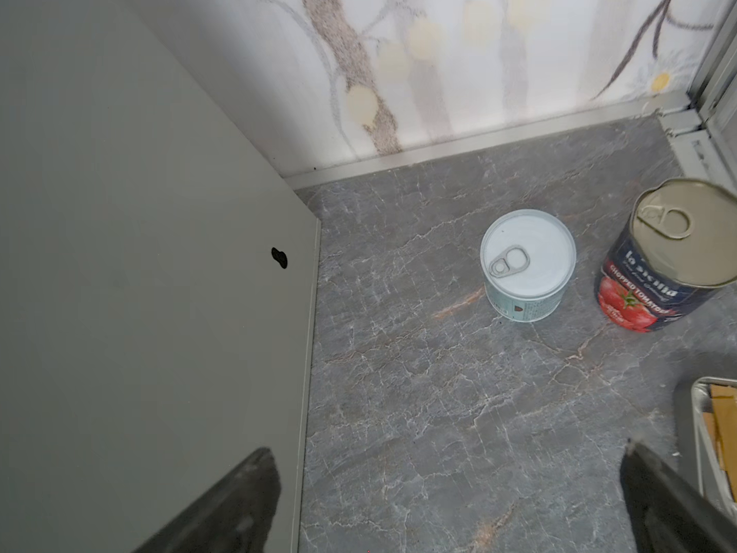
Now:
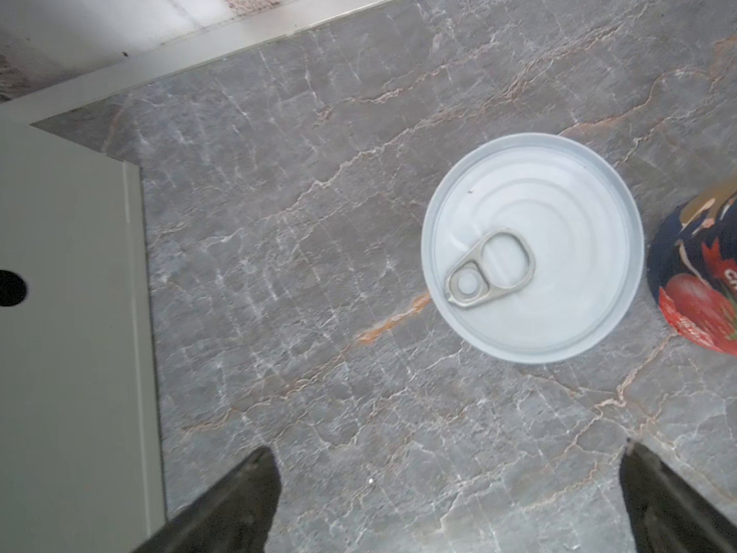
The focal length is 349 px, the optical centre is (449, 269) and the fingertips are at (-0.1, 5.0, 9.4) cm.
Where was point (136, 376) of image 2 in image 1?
[308, 326]
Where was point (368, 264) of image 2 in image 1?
[442, 277]
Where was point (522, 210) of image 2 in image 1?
[525, 239]
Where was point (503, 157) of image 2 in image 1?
[517, 219]
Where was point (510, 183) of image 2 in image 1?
[520, 228]
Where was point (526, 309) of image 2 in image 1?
[525, 278]
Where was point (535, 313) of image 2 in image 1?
[530, 283]
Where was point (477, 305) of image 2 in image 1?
[504, 276]
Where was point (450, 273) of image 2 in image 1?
[492, 263]
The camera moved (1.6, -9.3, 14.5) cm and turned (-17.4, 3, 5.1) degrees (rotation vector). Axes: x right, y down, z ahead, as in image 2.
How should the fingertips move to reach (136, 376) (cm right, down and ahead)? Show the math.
In image 1: (308, 326)
Lens distortion: small
Corrected for the turn = (308, 326) rotated by (17.4, -3, -5.1) degrees = (289, 233)
Shift in x = 289 - 136 = 153 px
Pixels from centre = 289 - 449 = -160 px
Depth = (focal length × move right - pixels from centre × move ahead) / shift = (349 × 1.6 - (-160) × 14.5) / 153 = (558.4 - (-2320)) / 153 = 2878.4 / 153 = 18.8 cm
Right of the camera ≈ -17.0 cm
Down from the camera ≈ 5.4 cm
Offset = (right, down, depth) - fingertips = (-17.0, 5.4, 18.8) - (-0.1, 5.0, 9.4) = (-16.9, 0.4, 9.4) cm
If I closed now, would that point be between the fingertips? no
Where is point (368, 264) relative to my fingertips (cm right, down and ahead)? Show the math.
In image 1: (442, 277)
Lens distortion: small
Corrected for the turn = (442, 277) rotated by (17.4, -3, -5.1) degrees = (419, 170)
Shift in y = 170 - 264 = -94 px
Pixels from centre = 170 - 269 = -99 px
Depth = (focal length × move down - pixels from centre × move ahead) / shift = (349 × (-9.3) - (-99) × 14.5) / (-94) = (-3245.7 - (-1435.5)) / (-94) = -1810.2 / (-94) = 19.3 cm
Right of the camera = (x - centre x) × depth / focal length = (368 - 449) × 19.3 / 349 = -4.5 cm
Down from the camera = (y - centre y) × depth / focal length = (264 - 269) × 19.3 / 349 = -0.3 cm
Offset = (right, down, depth) - fingertips = (-4.5, -0.3, 19.3) - (-0.1, 5.0, 9.4) = (-4.4, -5.3, 9.9) cm
If I closed now, would that point be between the fingertips? no
